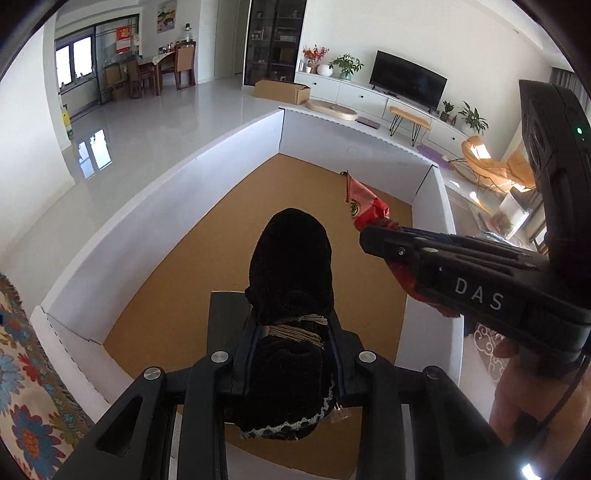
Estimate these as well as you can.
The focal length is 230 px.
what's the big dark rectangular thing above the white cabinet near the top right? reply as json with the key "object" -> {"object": "tv"}
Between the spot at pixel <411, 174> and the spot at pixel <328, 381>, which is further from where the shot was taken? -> Farther: the spot at pixel <411, 174>
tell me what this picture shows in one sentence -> a wrist camera looks into an open box with white sides and a brown bottom, with black gripper parts and a red packet over it, in a bright living space.
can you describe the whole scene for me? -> it's a bright room with white walls and a shiny pale floor, with a dining table and chairs at the back left and a long white cabinet with plants along the back wall. up close there's a big open box with white sides, with black gripper hardware reaching over it. a hand is partly visible at the lower right, and some floral fabric shows at the lower left.
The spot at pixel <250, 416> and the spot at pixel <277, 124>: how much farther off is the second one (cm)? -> Estimated 29.5 centimeters.
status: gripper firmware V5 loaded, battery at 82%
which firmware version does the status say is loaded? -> firmware V5
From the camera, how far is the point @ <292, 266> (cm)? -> About 10.6 centimeters.
